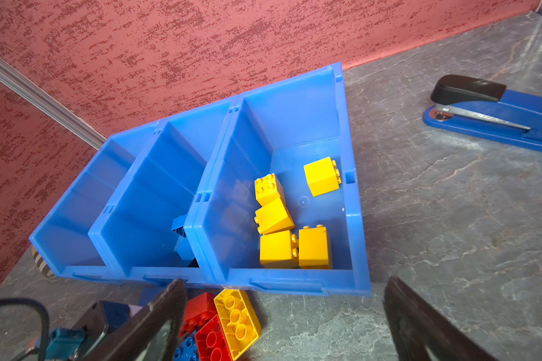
the bins located at (291, 283) sideways correction: Right: 7 mm.
the bins located at (291, 283) offset from fingertips along pointing direction: 60 mm.
